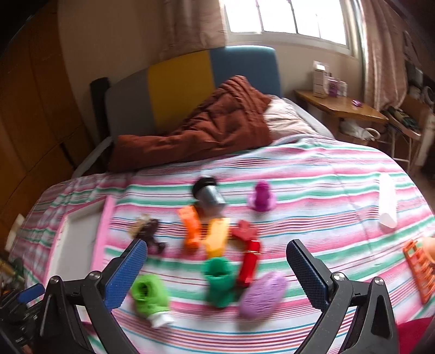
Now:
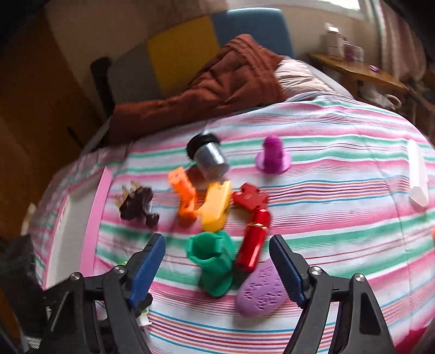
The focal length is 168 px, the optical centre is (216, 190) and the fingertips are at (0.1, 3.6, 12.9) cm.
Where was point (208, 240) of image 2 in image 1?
[219, 264]
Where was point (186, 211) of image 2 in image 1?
[192, 242]
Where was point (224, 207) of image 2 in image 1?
[224, 239]
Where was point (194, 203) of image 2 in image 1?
[198, 235]
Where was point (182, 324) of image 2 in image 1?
[192, 332]
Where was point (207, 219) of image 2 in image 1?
[211, 248]
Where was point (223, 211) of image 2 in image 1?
[224, 242]
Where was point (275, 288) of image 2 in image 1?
[268, 296]
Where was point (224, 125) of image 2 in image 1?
[221, 168]
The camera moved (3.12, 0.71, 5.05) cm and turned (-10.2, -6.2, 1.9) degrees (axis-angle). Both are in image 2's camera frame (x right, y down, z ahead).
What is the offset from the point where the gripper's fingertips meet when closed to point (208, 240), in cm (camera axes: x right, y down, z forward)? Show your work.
Same point in image 1: (219, 264)
Lens distortion: small
Without the rotation = (219, 264) rotated by (10.2, 6.2, -1.9) degrees = (238, 231)
Shift in x = 238 - 208 = 30 px
Pixels from centre = 238 - 216 = 22 px
Depth = (focal length · move right - pixels from centre · move ahead) / shift = (168 · 3.12 - 22 · 5.05) / 30 = (524.16 - 111.1) / 30 = 413.06 / 30 = 13.8 cm
Right of the camera ≈ -0.7 cm
Down from the camera ≈ 4.3 cm
Offset = (right, down, depth) - fingertips = (-0.7, 4.3, 13.8) - (0.1, 3.6, 12.9) = (-0.8, 0.7, 0.9) cm
Would the fingertips close on that exact spot? maybe
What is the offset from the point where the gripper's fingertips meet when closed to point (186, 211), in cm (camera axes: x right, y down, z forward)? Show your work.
Same point in image 1: (192, 242)
Lens distortion: small
Without the rotation = (192, 242) rotated by (10.2, 6.2, -1.9) degrees = (212, 211)
Shift in x = 212 - 186 = 26 px
Pixels from centre = 212 - 216 = -4 px
Depth = (focal length · move right - pixels from centre · move ahead) / shift = (168 · 3.12 - (-4) · 5.05) / 26 = (524.16 - (-20.2)) / 26 = 544.36 / 26 = 20.9 cm
Right of the camera = (x - centre x) · depth / focal length = (186 - 216) · 20.9 / 168 = -3.7 cm
Down from the camera = (y - centre y) · depth / focal length = (211 - 190) · 20.9 / 168 = 2.6 cm
Offset = (right, down, depth) - fingertips = (-3.7, 2.6, 20.9) - (0.1, 3.6, 12.9) = (-3.8, -1.0, 8.0) cm
Would the fingertips close on that exact spot? no
